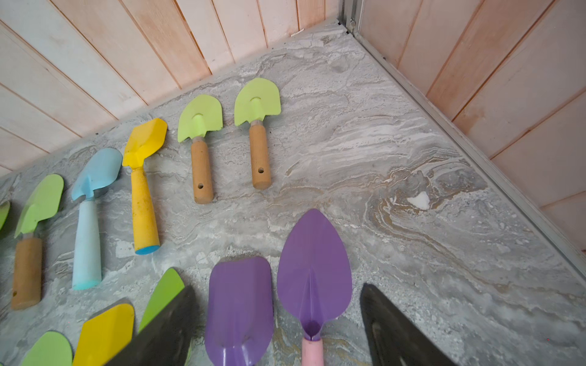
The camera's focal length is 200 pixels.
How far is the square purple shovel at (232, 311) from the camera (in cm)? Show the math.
Actual size ≈ 6.9 cm
Edges: (207, 311), (273, 311)
Size in pixels = 273 - 207 = 66 px
Depth = focal length * actual size / size in pixels = 200 * 6.9 / 66 = 20.9 cm
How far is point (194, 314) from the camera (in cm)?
22.4
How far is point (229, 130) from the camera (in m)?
0.312
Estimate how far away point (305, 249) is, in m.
0.209
